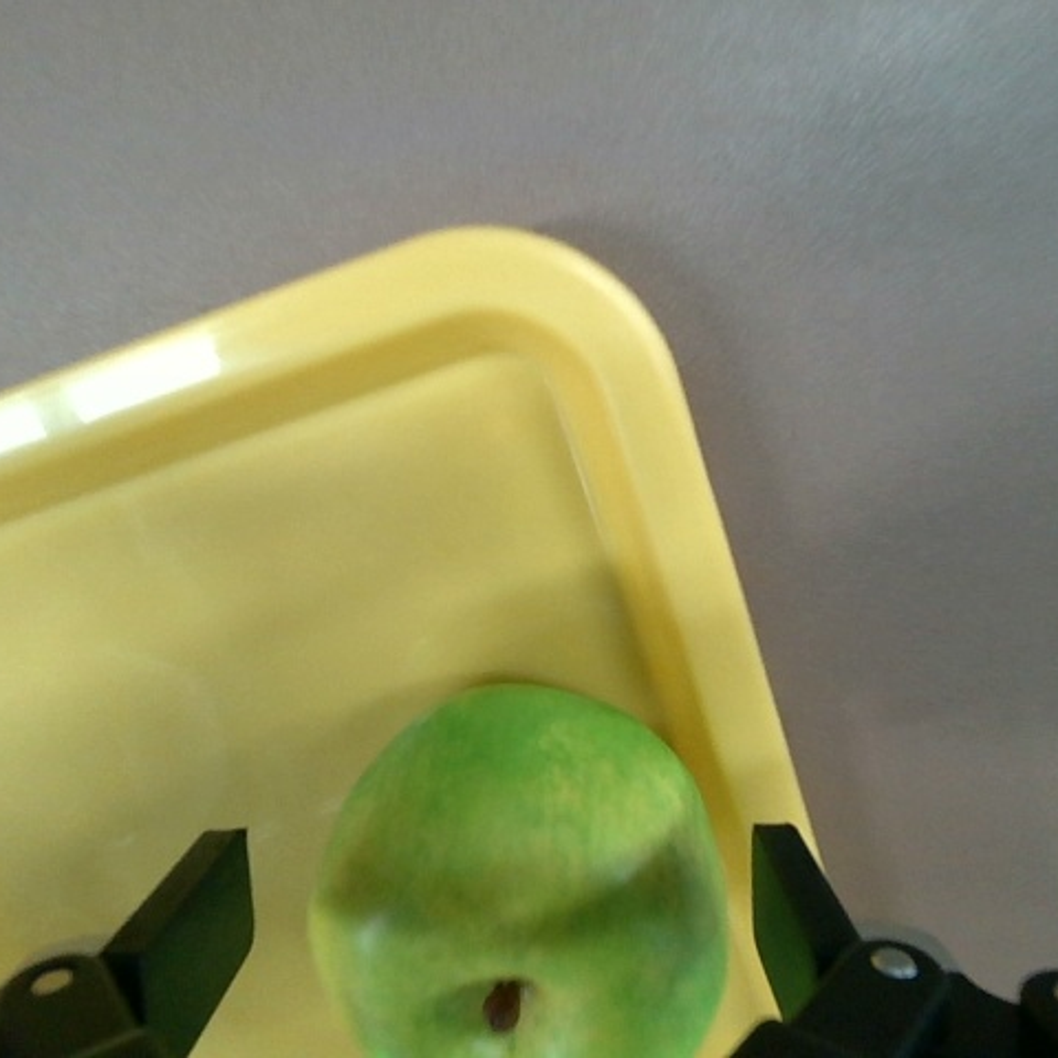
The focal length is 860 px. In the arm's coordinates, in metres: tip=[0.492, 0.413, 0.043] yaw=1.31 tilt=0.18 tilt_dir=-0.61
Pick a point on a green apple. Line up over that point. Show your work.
Green apple: pixel (521, 873)
Where the gripper would land: (502, 843)
Offset right in the image ≈ 0.006 m
Offset up in the image ≈ 0.010 m, ignoring height (the point only appears below the landing spot because of the viewpoint)
Image right, in the arm's axes = (cos(yaw), sin(yaw)) = (cos(1.31), sin(1.31)) = (0.258, 0.966)
Image up, in the arm's axes = (-sin(yaw), cos(yaw)) = (-0.966, 0.258)
Move = offset right * image right + offset up * image up = 0.006 * (0.258, 0.966) + 0.010 * (-0.966, 0.258) = (-0.008, 0.008) m
New position = tip + move = (0.492, 0.413) + (-0.008, 0.008) = (0.484, 0.421) m
Length of the move = sqrt((-0.008)^2 + 0.008^2) = 0.011 m
Lined up to begin with (within 0.02 m)? 0.011 < 0.02, so yes
